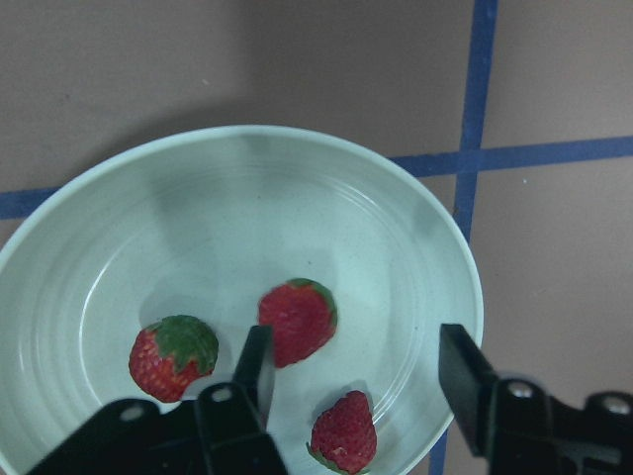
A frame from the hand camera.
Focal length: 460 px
Q: From the camera, how far is the plate at (248, 219) (centimeters)?
A: Roughly 17.8 cm
Q: Between the plate at (248, 219) and the spot at (317, 59), what's the distance (centimeters)?
A: Roughly 6.4 cm
Q: How much distance separates the camera from the spot at (317, 59) (centimeters)?
A: Roughly 16.7 cm
